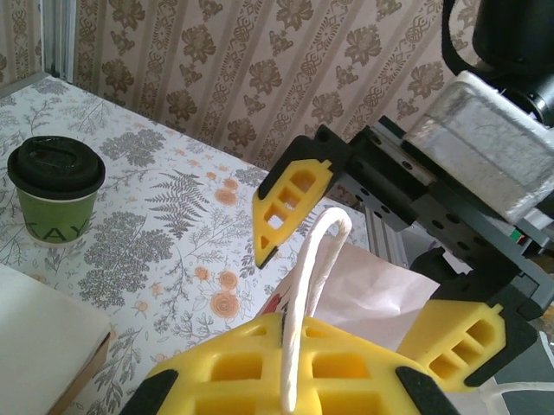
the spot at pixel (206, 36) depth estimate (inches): 25.0
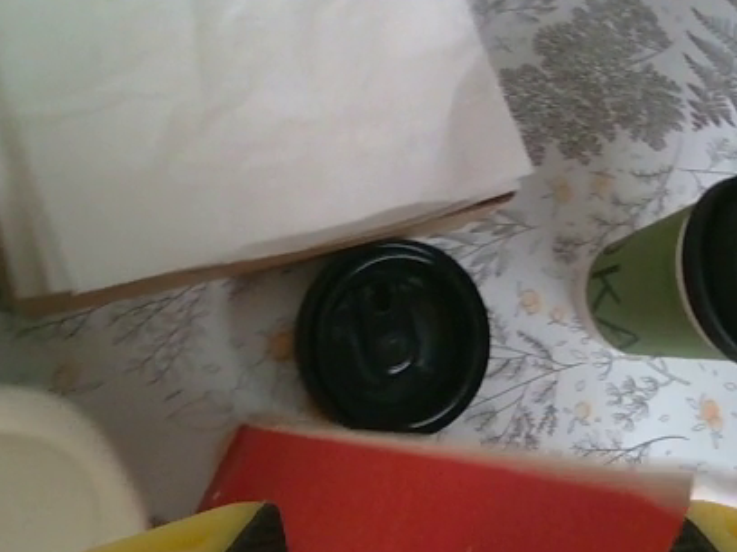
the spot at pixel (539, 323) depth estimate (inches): 14.9
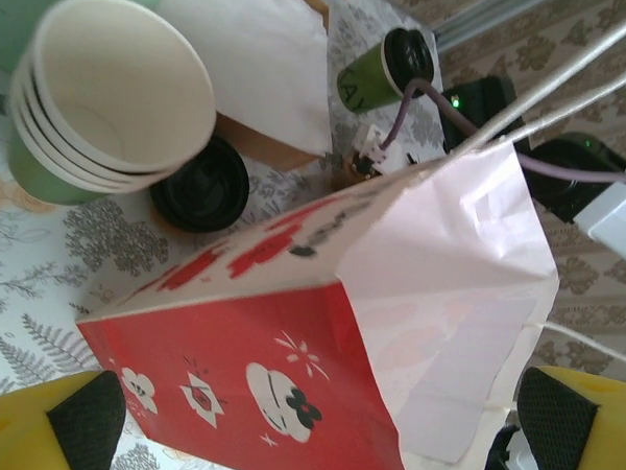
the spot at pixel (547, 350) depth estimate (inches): 29.6
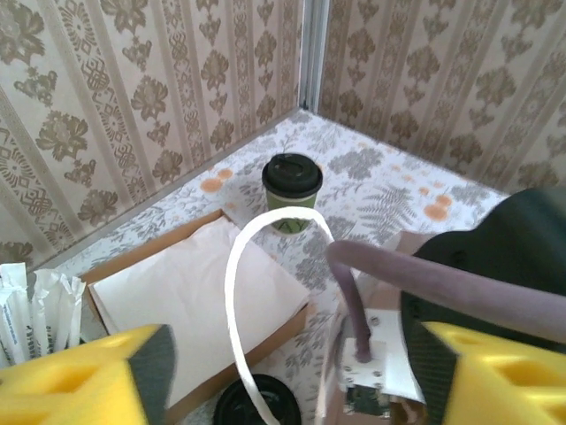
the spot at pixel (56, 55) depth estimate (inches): 16.4
